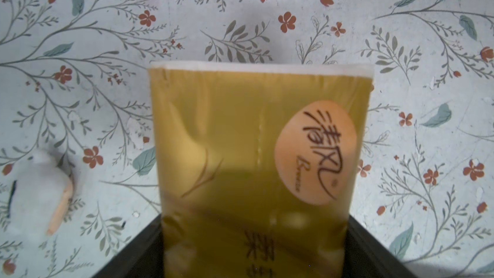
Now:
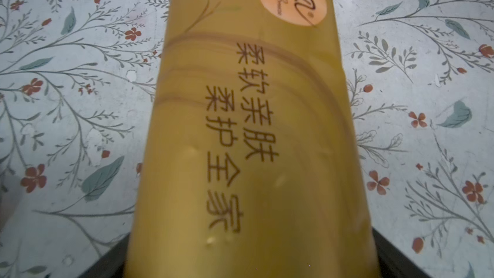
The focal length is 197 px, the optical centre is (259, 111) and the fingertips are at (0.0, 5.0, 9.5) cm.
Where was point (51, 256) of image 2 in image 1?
[123, 211]
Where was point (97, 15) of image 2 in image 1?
out of view
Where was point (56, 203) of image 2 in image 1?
[116, 176]
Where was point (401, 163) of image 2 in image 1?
[383, 154]
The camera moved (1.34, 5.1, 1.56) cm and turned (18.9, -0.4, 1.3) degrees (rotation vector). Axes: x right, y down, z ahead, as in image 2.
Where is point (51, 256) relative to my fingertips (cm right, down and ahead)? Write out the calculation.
Match in image 1: (123, 211)
Lens distortion: small
Corrected for the turn = (123, 211) rotated by (-18.9, 0.4, -1.3) degrees = (91, 317)
Parallax in y = 317 - 256 = 61 px
Pixels from centre = 317 - 111 = 206 px
Depth = (focal length · move down - pixels from centre · move ahead) / parallax = (197 · 5.1 - 206 · 1.56) / 61 = (1004.7 - 321.36) / 61 = 683.34 / 61 = 11.2 cm
Right of the camera ≈ -11.8 cm
Down from the camera ≈ 7.8 cm
Offset = (right, down, depth) - fingertips = (-11.8, 7.8, 11.2) - (0.0, 5.0, 9.5) = (-11.8, 2.8, 1.7) cm
Would closing now pinch that exact spot? no
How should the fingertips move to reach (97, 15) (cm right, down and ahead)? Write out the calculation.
Match in image 1: out of view, so can't triangulate
Depth by eye ≈ 18.8 cm
Right of the camera ≈ -15.4 cm
Down from the camera ≈ -8.6 cm
Offset = (right, down, depth) - fingertips = (-15.4, -8.6, 18.8) - (0.0, 5.0, 9.5) = (-15.4, -13.6, 9.3) cm
Would closing now pinch that exact spot? no
